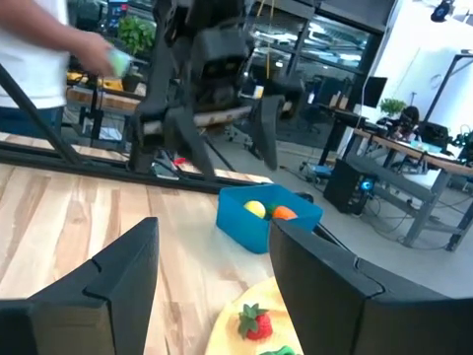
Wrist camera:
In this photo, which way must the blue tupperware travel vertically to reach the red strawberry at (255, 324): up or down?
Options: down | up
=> down
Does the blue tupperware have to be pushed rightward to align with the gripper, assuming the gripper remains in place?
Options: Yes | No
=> No
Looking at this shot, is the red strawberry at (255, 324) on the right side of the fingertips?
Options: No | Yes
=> Yes
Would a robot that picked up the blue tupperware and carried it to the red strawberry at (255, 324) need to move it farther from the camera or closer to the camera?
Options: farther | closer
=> closer
